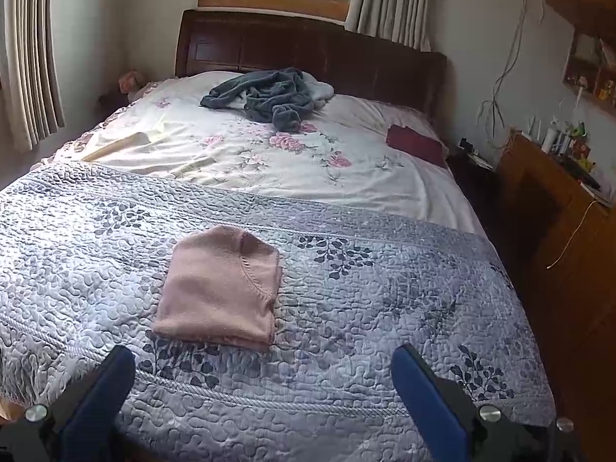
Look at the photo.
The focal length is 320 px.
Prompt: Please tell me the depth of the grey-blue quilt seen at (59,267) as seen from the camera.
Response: 24.6 in.

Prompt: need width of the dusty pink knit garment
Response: 8.7 in.

